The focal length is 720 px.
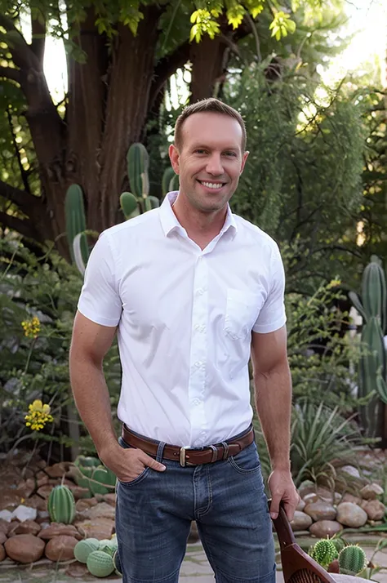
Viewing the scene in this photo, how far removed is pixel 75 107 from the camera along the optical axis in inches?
241

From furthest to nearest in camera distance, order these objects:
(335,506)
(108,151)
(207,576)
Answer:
(108,151)
(335,506)
(207,576)

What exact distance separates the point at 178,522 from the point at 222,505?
129mm

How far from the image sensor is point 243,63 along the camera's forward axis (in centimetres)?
623

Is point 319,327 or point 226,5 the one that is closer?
point 226,5

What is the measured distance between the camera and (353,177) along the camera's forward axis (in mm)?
5852

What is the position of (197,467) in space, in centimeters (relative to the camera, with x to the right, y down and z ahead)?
(1, 45, 187)

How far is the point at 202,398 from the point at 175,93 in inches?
197

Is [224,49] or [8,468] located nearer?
[8,468]

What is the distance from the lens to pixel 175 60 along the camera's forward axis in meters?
6.29

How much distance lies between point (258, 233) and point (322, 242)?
186 inches

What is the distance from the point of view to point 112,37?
5840 millimetres

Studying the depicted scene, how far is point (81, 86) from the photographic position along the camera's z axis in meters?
6.07

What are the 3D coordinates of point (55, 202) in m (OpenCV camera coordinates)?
(-1.15, -0.75, 6.06)

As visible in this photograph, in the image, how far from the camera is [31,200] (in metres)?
6.43

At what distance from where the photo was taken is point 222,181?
1.92 m

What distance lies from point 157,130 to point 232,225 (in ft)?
14.9

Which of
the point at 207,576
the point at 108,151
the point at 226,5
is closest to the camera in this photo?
the point at 207,576

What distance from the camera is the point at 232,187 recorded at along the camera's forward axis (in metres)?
1.97

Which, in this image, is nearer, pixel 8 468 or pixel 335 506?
pixel 335 506

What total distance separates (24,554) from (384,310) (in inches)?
141

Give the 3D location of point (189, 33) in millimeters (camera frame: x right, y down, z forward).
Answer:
(-30, -2107, 5922)

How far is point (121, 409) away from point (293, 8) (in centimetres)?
403
